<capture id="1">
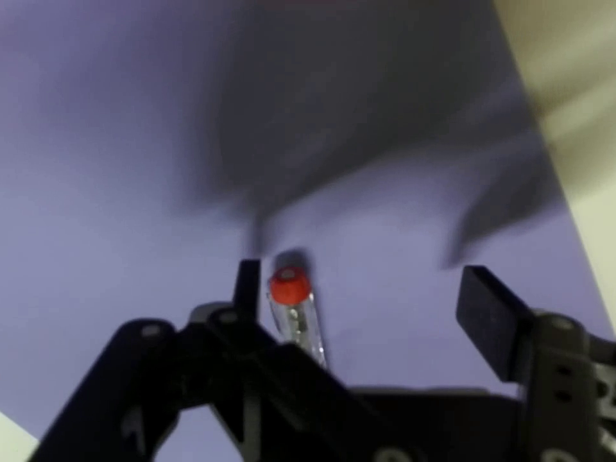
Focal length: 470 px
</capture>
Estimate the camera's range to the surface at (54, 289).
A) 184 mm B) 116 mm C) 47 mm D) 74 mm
A
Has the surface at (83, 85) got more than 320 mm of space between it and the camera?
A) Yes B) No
B
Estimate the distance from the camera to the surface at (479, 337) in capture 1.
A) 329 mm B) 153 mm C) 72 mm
B
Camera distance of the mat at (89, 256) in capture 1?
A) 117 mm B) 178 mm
B
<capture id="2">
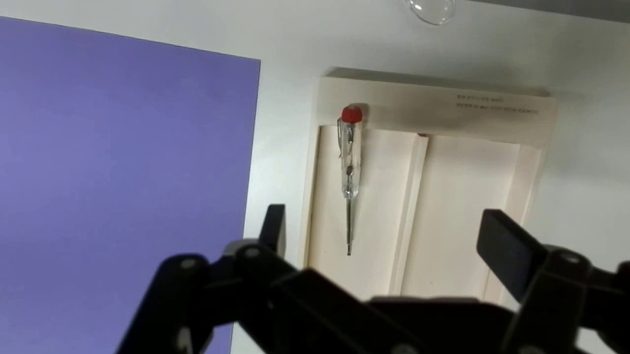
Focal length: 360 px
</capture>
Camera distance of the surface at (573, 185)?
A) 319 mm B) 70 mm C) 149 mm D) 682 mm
A
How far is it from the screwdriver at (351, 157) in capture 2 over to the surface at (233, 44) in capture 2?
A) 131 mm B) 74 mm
A
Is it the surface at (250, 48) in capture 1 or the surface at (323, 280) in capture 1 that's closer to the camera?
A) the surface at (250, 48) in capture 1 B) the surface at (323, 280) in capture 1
A
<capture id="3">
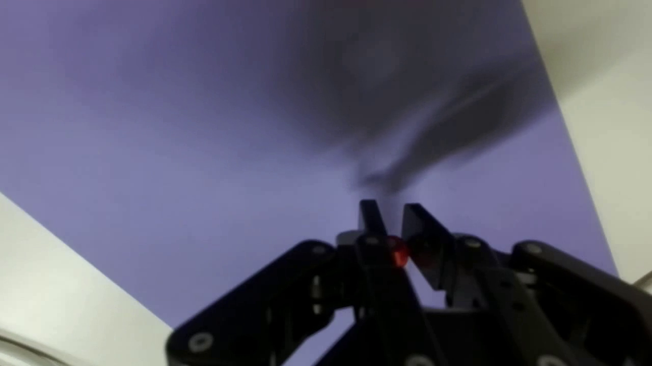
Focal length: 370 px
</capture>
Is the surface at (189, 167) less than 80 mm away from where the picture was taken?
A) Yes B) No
B
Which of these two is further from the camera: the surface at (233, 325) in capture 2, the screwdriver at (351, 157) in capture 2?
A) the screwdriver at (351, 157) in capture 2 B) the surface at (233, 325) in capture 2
B
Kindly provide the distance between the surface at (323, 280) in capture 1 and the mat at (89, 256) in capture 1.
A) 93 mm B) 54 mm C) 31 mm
A
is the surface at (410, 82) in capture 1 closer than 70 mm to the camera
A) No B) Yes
A
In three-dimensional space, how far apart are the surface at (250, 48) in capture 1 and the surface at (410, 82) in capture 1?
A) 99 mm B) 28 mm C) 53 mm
C
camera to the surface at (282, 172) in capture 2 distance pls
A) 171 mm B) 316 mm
B
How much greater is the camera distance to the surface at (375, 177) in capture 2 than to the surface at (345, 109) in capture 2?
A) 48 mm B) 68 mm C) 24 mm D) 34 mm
A
